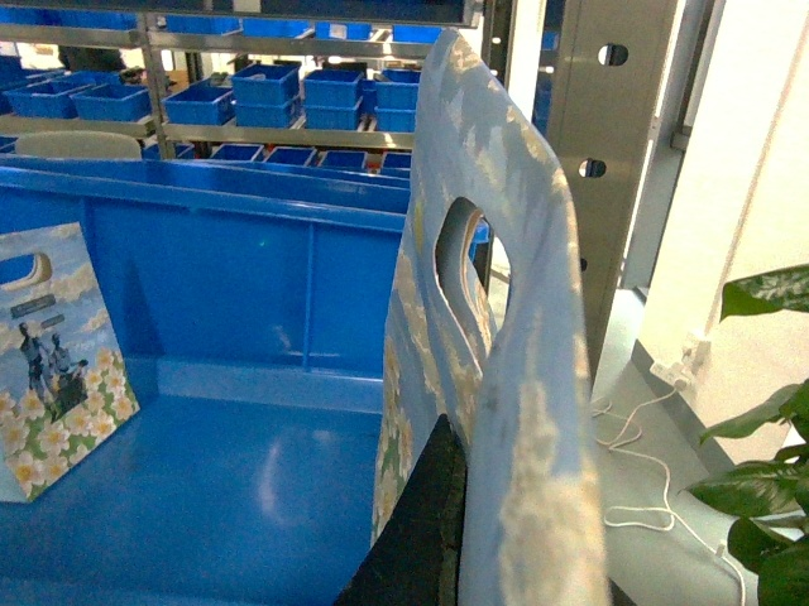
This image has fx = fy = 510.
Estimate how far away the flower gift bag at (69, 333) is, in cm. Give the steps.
Physical size ≈ 16.9 cm
Endpoints: (69, 225), (69, 470)
Apparent size = 470 - 225 = 245 px
Distance = focal length · physical size / apparent size = 510 · 16.9 / 245 = 35.2 cm
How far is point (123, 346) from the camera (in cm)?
44.7
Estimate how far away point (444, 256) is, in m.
0.101
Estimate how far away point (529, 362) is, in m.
0.066
